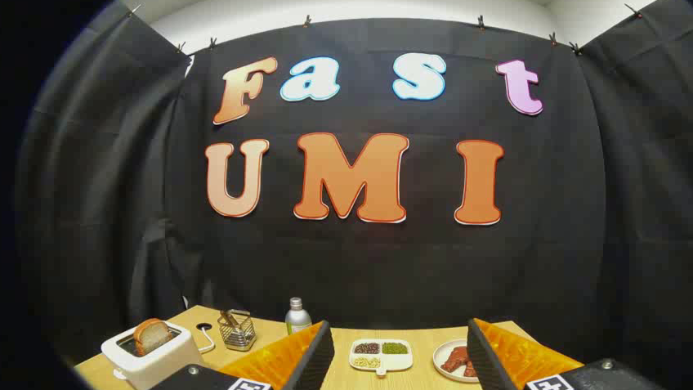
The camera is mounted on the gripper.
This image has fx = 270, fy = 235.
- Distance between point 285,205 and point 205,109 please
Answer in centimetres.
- 64.3 cm
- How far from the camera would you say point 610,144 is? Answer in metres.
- 0.591 m
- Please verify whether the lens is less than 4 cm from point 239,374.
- no
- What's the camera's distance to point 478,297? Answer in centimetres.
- 73.8 cm
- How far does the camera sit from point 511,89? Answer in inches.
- 29.4 in
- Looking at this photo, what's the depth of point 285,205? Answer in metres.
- 0.882 m
